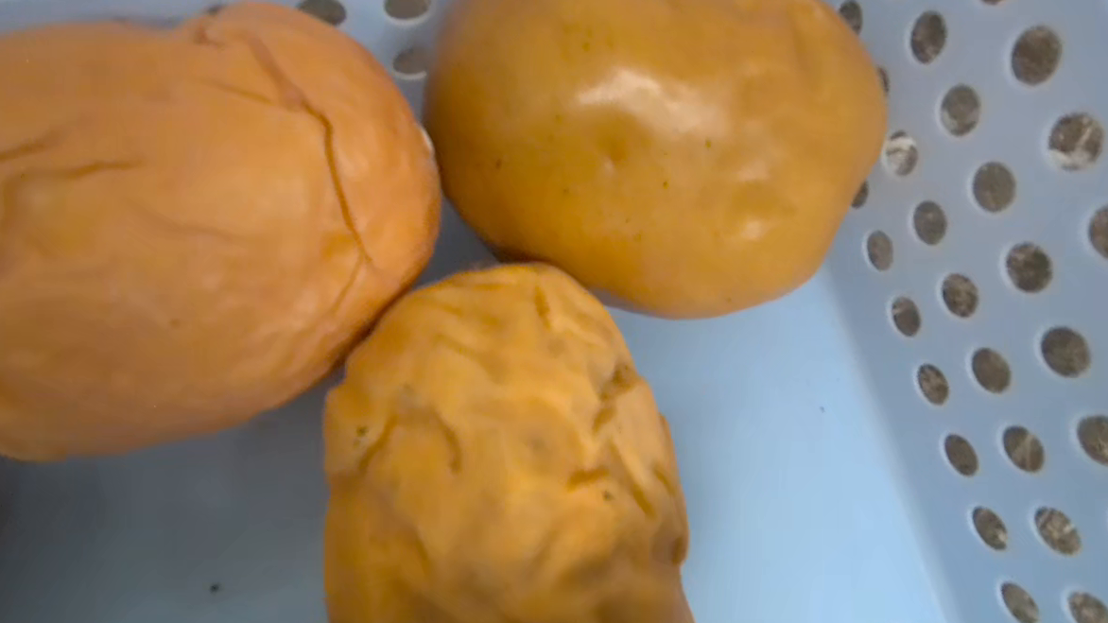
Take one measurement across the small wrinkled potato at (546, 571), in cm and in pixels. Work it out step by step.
Physical span ≈ 5.1 cm
Endpoints: (326, 591), (684, 560)
Span in the image = sqrt((684 - 326)^2 + (591 - 560)^2) = 359 px
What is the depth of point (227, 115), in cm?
8.0
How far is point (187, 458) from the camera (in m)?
0.120
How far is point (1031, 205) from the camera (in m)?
0.106
